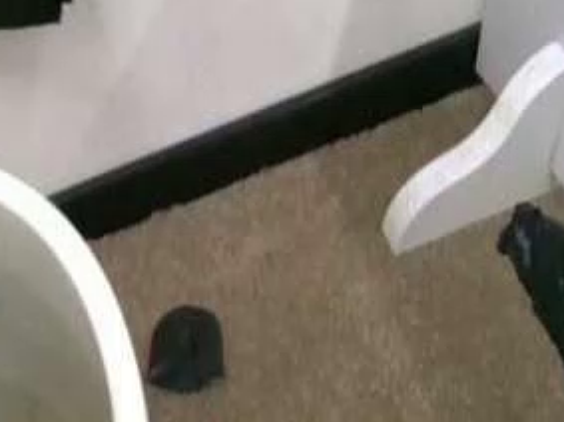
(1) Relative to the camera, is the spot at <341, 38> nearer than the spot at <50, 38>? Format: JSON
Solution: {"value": false}
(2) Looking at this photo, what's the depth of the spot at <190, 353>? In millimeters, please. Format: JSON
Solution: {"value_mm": 522}
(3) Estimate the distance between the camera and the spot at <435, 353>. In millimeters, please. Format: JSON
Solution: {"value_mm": 519}
